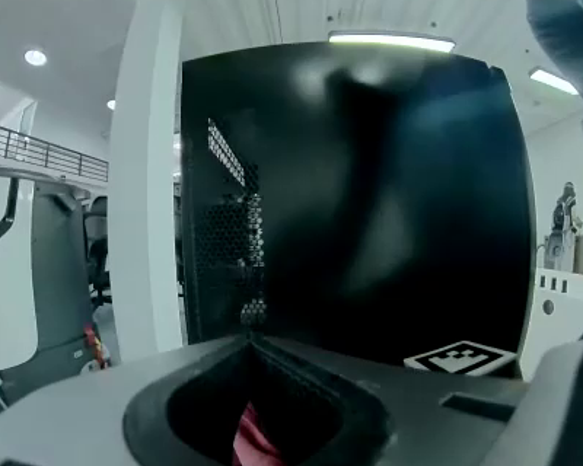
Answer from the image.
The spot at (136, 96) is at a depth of 30.7 inches.
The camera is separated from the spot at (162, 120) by 34.5 inches.
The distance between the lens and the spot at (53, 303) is 23.8 inches.
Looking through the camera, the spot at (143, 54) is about 30.6 inches away.
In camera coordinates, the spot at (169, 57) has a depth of 35.1 inches.
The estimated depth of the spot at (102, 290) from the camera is 63.2 inches.
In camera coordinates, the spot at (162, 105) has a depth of 34.2 inches.
